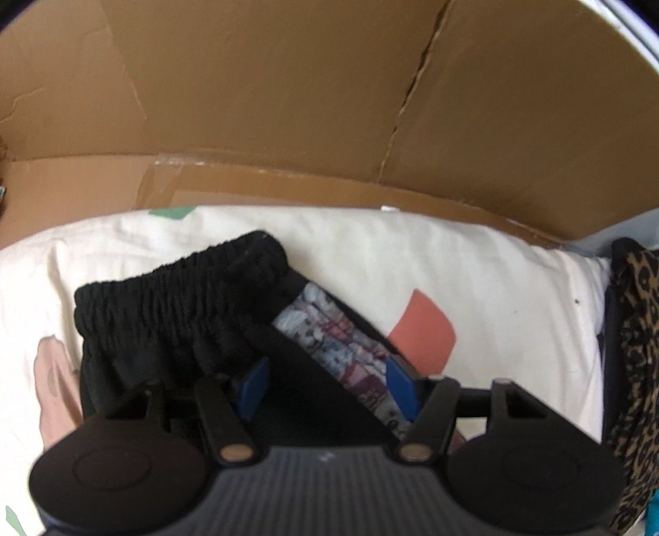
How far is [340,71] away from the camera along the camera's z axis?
15.0 centimetres

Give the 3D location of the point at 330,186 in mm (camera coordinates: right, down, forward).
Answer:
(3, -77, 242)

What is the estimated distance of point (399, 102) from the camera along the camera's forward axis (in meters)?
0.17

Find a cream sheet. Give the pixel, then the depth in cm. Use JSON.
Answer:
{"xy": [473, 264], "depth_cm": 20.7}

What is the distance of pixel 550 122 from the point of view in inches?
4.95

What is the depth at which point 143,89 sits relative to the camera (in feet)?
0.55

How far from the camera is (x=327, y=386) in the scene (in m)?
0.15

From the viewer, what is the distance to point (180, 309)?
5.56 inches

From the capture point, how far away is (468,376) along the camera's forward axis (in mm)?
189

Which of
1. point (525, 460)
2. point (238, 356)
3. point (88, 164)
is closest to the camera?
point (525, 460)

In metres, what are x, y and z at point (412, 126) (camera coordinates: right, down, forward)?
(0.058, -0.105, 0.183)

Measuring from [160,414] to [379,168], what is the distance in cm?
22.1

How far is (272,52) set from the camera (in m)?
0.14

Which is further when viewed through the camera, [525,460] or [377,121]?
[377,121]

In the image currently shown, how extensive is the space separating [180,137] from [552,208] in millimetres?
302

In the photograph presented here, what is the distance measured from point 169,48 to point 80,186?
19.2cm

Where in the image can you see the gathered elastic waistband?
[181, 285]

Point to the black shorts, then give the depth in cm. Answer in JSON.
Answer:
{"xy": [172, 330], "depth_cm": 13.7}

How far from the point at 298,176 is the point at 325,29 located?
0.435 ft
